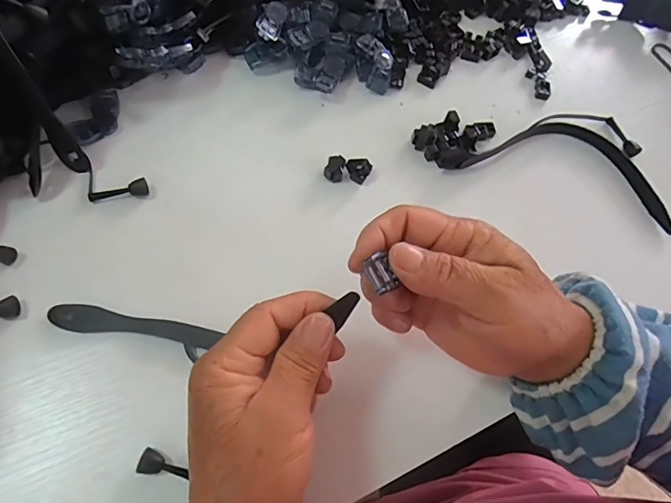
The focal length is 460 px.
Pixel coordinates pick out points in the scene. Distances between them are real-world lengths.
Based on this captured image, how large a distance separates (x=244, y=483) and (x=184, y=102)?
278 millimetres

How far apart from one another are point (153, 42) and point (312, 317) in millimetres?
247

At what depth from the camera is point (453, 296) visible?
0.204m

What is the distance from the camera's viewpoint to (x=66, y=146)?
301 millimetres

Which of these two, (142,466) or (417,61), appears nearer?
(142,466)

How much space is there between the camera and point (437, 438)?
268 millimetres

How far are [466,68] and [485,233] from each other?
230mm

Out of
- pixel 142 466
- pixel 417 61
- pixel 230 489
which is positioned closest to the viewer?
pixel 230 489

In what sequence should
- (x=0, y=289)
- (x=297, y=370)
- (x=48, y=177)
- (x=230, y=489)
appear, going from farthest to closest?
(x=48, y=177) → (x=0, y=289) → (x=297, y=370) → (x=230, y=489)

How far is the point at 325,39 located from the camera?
36.9cm

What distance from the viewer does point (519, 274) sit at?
0.673 feet

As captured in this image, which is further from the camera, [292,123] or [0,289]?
[292,123]

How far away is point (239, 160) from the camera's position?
1.088 feet

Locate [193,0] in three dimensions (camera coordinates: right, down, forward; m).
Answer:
(-0.105, -0.186, 0.344)

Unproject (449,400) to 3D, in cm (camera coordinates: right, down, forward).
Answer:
(6.7, 8.8, 27.5)

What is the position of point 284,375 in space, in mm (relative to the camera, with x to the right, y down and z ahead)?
(-22, 53, 199)

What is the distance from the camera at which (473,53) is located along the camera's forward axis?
1.314ft

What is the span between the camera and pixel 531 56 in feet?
1.338

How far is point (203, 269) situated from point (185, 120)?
0.416 ft

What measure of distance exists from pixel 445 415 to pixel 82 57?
1.063 feet

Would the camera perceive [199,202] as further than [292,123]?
No

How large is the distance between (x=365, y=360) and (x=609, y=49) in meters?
0.390

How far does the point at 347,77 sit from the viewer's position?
37.5 cm
